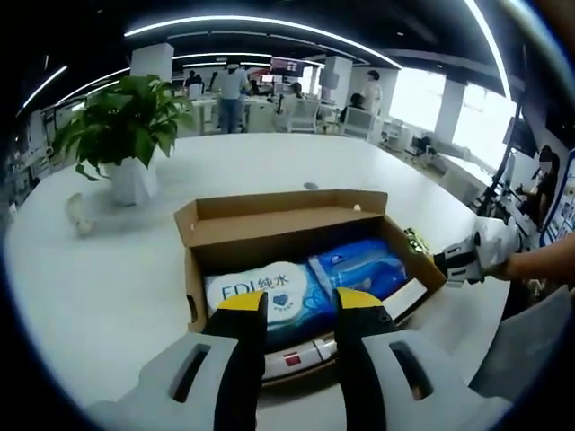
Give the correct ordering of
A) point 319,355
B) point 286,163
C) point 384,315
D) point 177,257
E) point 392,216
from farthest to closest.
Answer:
point 286,163 → point 392,216 → point 177,257 → point 319,355 → point 384,315

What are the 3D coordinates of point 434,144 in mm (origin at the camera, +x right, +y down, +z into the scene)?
(3348, -1546, 3496)

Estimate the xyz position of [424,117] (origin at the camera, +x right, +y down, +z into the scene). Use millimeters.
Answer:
(3404, -2402, 3740)

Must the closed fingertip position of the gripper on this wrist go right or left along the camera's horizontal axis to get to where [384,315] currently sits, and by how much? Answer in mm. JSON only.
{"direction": "right", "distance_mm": 42}

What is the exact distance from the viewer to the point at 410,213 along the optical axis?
1.576 ft

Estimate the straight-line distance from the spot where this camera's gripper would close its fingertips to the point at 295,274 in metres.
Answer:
0.087

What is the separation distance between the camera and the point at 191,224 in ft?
0.833

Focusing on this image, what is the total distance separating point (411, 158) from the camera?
12.647 feet

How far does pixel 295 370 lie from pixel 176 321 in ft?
0.538

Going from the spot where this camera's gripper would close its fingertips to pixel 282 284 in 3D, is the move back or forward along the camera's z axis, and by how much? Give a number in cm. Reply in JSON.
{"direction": "forward", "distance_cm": 7.2}

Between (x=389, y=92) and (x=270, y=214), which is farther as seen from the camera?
(x=389, y=92)

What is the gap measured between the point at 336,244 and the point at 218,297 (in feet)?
0.581

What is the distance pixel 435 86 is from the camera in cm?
317.3

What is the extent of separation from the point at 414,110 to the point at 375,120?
97.74 inches

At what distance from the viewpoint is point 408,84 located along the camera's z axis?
12.625ft

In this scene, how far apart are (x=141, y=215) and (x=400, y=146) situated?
197.40 inches

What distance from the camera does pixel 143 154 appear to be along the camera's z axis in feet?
0.795

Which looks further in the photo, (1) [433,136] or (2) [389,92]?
(2) [389,92]

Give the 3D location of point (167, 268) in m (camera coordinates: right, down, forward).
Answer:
(-0.207, 0.097, 0.247)

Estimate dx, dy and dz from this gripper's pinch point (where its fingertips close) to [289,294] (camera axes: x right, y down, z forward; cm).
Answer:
(-0.3, 4.1, 6.2)

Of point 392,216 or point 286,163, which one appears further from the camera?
point 286,163

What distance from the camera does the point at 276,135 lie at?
938 millimetres

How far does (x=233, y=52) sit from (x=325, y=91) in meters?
3.688

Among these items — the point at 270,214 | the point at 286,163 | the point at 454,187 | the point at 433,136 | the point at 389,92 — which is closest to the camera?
the point at 270,214

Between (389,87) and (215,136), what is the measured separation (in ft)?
19.068

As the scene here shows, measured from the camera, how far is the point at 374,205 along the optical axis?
0.318 metres

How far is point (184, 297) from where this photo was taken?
0.215 m
